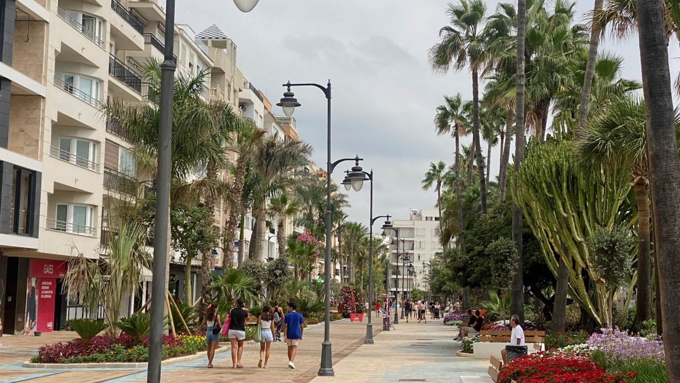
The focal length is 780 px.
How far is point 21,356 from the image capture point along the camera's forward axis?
23.6 m

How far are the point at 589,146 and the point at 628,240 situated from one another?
3.34m

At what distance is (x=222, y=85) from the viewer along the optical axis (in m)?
64.4

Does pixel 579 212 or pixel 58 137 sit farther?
pixel 58 137

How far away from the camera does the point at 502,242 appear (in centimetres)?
2857

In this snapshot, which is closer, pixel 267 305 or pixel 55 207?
pixel 267 305

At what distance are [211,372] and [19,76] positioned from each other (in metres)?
18.1

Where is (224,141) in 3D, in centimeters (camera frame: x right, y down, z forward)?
(-434, -187, 2949)

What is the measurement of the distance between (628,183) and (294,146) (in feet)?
75.8

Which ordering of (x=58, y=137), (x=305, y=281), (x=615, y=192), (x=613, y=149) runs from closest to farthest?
(x=613, y=149), (x=615, y=192), (x=58, y=137), (x=305, y=281)

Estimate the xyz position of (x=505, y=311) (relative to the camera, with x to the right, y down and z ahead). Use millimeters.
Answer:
(7113, 5149, 33614)

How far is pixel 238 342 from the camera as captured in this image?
21.1 meters

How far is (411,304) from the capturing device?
260ft

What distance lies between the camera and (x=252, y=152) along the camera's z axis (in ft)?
142

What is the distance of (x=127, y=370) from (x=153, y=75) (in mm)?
10217

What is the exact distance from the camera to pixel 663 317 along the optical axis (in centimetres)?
852

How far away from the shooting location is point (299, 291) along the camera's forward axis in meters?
53.0

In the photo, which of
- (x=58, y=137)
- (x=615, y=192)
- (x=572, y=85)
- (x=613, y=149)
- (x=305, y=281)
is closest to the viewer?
(x=613, y=149)

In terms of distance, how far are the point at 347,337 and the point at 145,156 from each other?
657 inches

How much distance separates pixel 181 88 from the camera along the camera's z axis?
2527 cm

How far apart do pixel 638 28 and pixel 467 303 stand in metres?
42.6

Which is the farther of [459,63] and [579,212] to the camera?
[459,63]

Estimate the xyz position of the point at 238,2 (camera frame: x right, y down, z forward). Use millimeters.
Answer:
(-1147, -2141, 8921)
